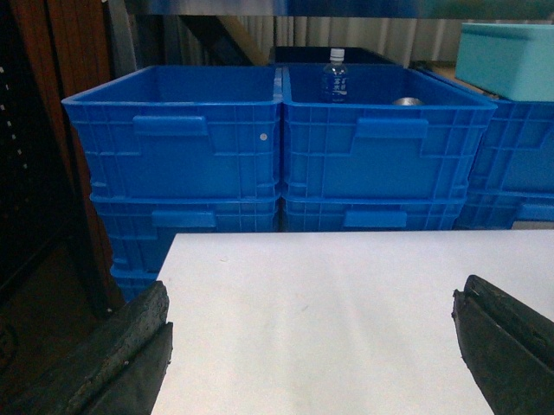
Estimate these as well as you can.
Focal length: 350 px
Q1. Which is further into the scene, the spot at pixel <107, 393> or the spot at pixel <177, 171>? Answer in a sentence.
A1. In this photo, of the spot at pixel <107, 393> and the spot at pixel <177, 171>, the more distant one is the spot at pixel <177, 171>.

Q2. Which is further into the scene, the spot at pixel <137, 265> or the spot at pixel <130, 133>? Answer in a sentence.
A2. In this photo, of the spot at pixel <137, 265> and the spot at pixel <130, 133>, the more distant one is the spot at pixel <137, 265>.

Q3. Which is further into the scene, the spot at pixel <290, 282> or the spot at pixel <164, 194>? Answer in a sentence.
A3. In this photo, of the spot at pixel <290, 282> and the spot at pixel <164, 194>, the more distant one is the spot at pixel <164, 194>.

